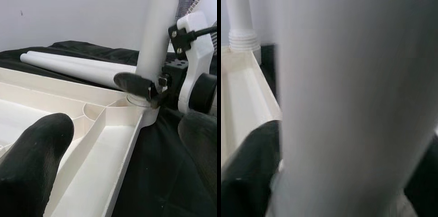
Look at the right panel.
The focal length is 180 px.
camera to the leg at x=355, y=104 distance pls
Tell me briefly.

Close to 0.051 m.

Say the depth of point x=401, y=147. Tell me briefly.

Close to 0.061 m.

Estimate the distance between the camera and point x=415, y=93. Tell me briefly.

Around 0.051 m.

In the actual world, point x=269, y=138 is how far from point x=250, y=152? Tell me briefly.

Roughly 0.010 m in a straight line.

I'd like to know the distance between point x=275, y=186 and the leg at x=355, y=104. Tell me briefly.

Looks like 0.045 m.

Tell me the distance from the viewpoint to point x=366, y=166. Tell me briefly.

0.061 m or so.

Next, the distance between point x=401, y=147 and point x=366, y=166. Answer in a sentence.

That's roughly 0.013 m.

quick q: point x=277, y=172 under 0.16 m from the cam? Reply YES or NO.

YES

